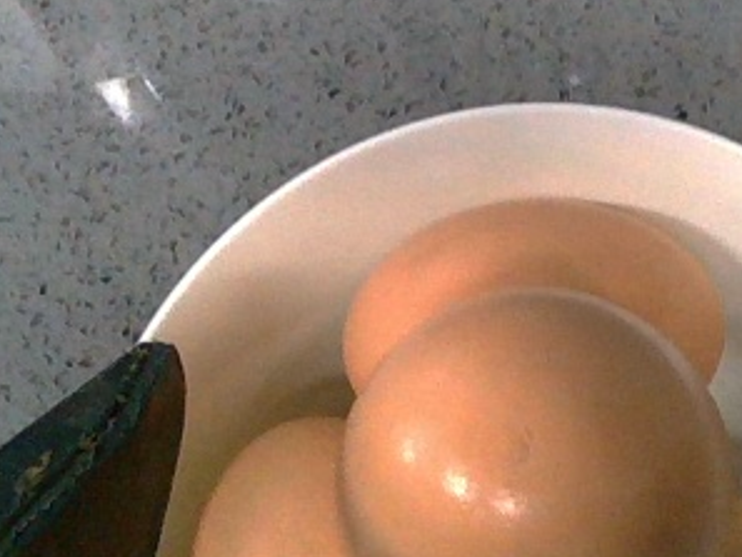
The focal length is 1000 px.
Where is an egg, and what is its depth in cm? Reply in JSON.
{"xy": [535, 485], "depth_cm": 8.9}
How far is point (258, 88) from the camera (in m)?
0.216
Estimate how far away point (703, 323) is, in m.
0.143
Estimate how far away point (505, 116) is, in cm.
14.9
